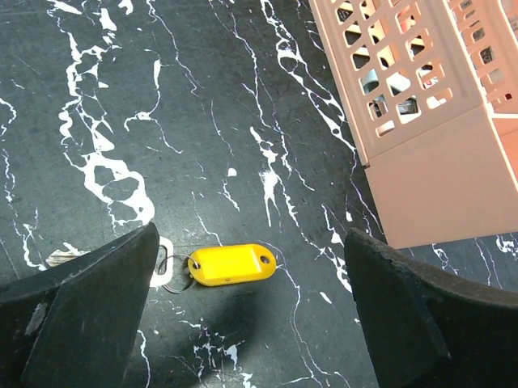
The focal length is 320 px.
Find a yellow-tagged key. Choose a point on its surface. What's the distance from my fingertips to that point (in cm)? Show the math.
Where the fingertips would meet: at (249, 236), depth ≈ 14.9 cm
Yellow-tagged key: at (218, 266), depth ≈ 15.8 cm
Forward = object depth - fingertip depth = 15.8 - 14.9 = 0.9 cm
Right of the fingertips ≈ -1.5 cm
Down from the fingertips ≈ 1.6 cm
Total distance = √(forward² + right² + down²) = √(0.9² + (-1.5)² + 1.6²) = 2.4 cm
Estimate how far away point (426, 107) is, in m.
0.196
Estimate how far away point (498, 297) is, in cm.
7.1
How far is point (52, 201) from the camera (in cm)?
14.1
